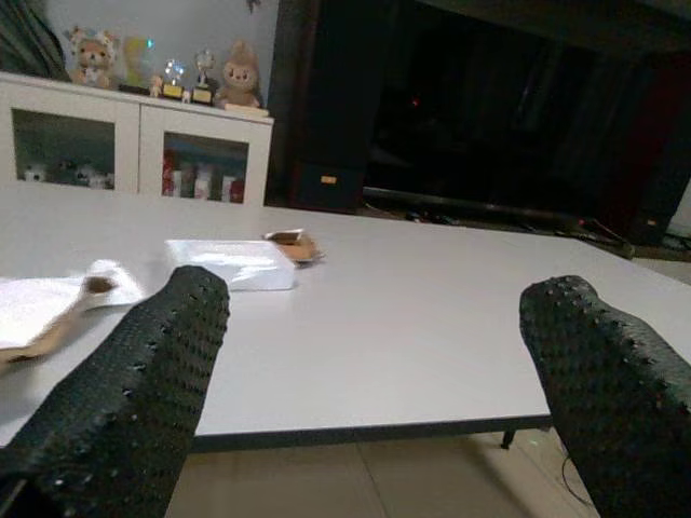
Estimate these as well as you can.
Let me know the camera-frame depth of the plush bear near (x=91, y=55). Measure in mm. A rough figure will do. 1277
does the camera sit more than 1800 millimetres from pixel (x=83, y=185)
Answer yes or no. no
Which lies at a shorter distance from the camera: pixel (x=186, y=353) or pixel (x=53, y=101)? pixel (x=186, y=353)
